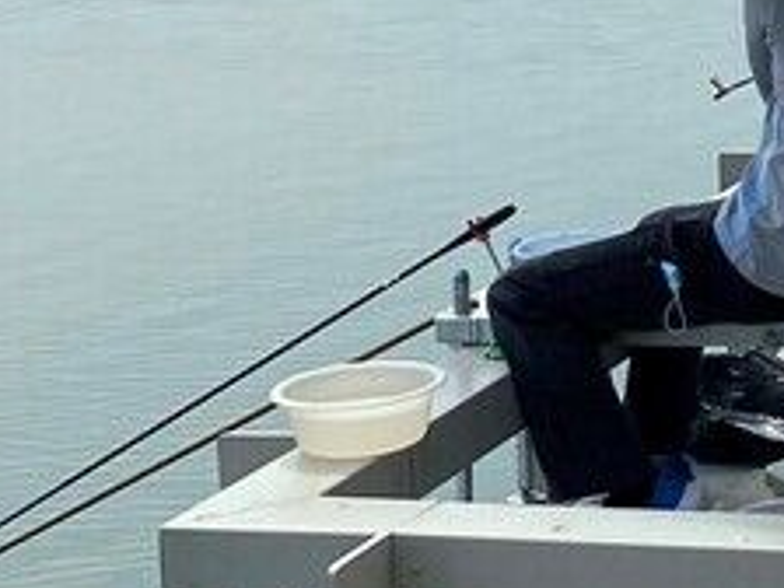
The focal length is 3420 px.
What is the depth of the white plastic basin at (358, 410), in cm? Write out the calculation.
Edge pixels: (269, 399), (445, 379)
True size: about 31.1 cm
Size in the image = sqrt((445 - 269)^2 + (399 - 379)^2) = 177 px
Depth = focal length * true size / size in the image = 3420 * 31.1 / 177 = 600.9 cm
